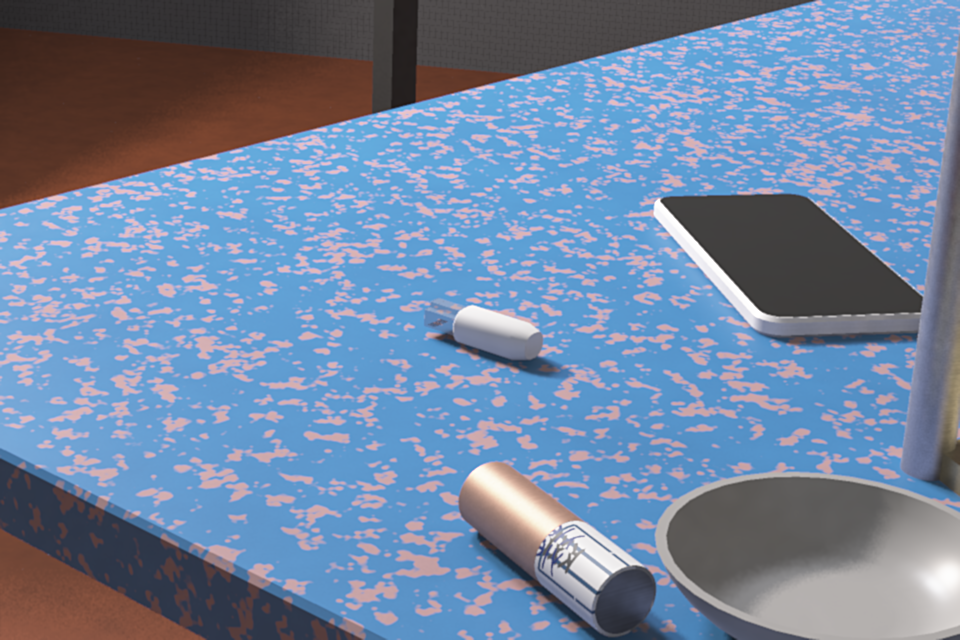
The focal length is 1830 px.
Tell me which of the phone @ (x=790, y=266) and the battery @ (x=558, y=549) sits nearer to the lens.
battery

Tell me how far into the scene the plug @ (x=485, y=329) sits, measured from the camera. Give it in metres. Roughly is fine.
0.66

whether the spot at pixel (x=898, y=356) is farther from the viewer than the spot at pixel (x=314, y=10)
no

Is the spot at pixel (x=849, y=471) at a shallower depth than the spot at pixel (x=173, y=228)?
yes

